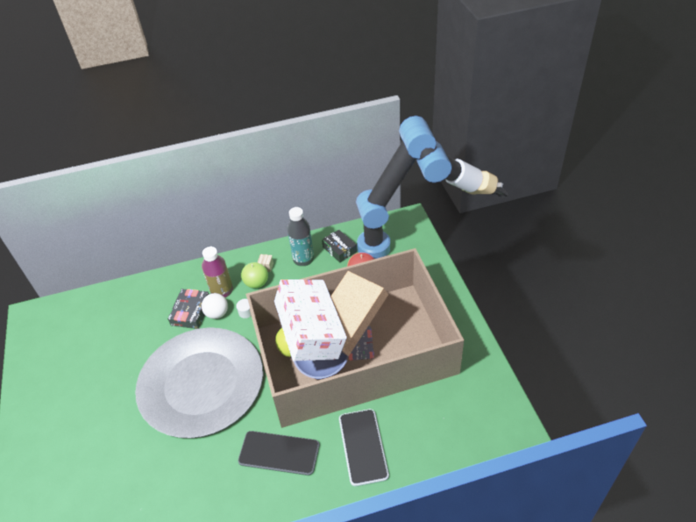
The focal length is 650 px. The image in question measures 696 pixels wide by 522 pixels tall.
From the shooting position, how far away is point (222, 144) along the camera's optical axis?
1620 millimetres

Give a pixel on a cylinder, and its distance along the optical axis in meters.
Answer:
(244, 309), 1.451 meters

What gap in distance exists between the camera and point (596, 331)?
2171 millimetres

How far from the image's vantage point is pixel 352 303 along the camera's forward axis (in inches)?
51.26

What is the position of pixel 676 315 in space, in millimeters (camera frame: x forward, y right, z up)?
(2195, 1113, -184)

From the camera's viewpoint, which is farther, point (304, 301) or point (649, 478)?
point (649, 478)

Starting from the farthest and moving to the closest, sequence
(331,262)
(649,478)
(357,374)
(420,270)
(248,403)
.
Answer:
1. (649,478)
2. (331,262)
3. (420,270)
4. (248,403)
5. (357,374)

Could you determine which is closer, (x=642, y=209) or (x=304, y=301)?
(x=304, y=301)

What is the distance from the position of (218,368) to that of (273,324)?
0.514 feet

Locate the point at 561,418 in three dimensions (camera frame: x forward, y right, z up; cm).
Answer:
(196.7, 64.8, -47.7)

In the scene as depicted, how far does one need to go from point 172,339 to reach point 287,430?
0.346 metres

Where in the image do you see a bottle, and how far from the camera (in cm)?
(216, 273), 144.9 cm

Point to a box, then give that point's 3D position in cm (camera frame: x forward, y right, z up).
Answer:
(339,246), at (156.4, -2.0, 3.6)

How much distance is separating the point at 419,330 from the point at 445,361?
0.468 ft

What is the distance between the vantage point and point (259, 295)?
136.9 centimetres

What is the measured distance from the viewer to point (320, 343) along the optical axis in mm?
1224

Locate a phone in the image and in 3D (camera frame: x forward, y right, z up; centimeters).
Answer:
(279, 453), at (123.6, -13.1, -36.7)

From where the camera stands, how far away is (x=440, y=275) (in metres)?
1.520

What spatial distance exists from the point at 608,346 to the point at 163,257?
1440mm

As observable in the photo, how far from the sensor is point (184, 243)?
5.960ft

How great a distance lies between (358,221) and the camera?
5.444 ft
